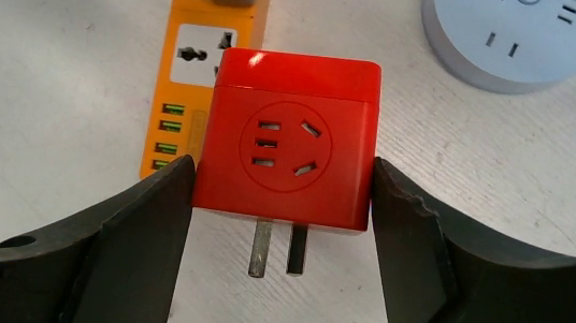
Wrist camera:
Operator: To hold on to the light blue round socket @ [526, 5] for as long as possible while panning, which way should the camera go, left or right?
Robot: right
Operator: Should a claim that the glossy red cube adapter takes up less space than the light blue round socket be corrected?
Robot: no
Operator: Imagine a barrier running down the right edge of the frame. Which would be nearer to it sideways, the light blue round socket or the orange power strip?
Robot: the light blue round socket
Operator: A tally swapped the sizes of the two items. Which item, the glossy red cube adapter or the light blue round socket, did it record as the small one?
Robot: the light blue round socket
